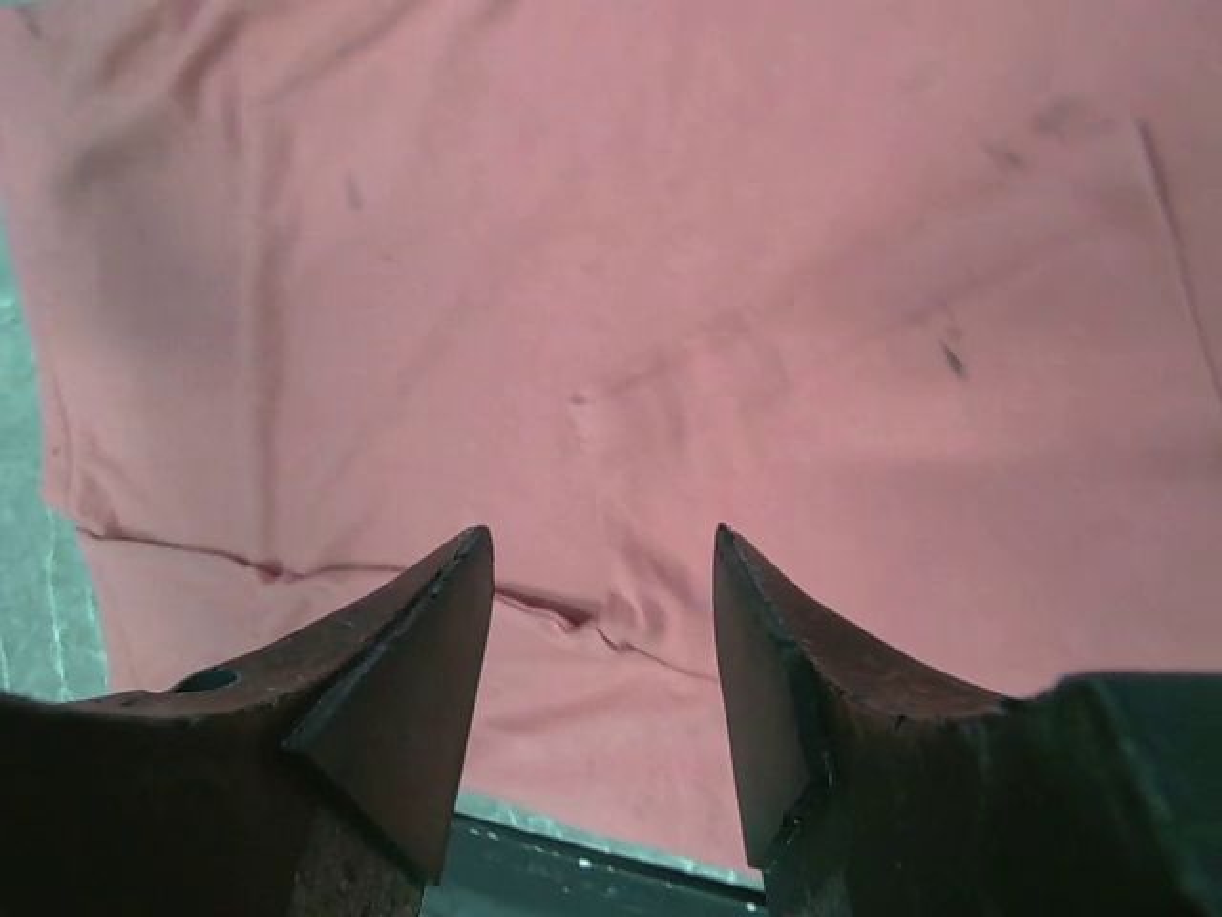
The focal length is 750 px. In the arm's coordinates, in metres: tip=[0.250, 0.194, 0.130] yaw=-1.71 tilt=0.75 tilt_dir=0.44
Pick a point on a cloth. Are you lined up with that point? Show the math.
Cloth: pixel (596, 281)
Where the gripper would land if lowered straight down: (777, 425)
Error right in the picture ≈ -0.068 m
Error up in the picture ≈ 0.046 m
Picture right, in the arm's axes = (cos(yaw), sin(yaw)) = (cos(-1.71), sin(-1.71)) = (-0.139, -0.990)
Picture up, in the arm's axes = (-sin(yaw), cos(yaw)) = (0.990, -0.139)
Move = error right × picture right + error up × picture up = -0.068 × (-0.139, -0.990) + 0.046 × (0.990, -0.139) = (0.055, 0.061) m
Goal = tip + move = (0.250, 0.194) + (0.055, 0.061) = (0.305, 0.255) m
Length of the move = √(0.055² + 0.061²) = 0.082 m
Lined up (within 0.02 m)? 0.082 ≥ 0.02, so no
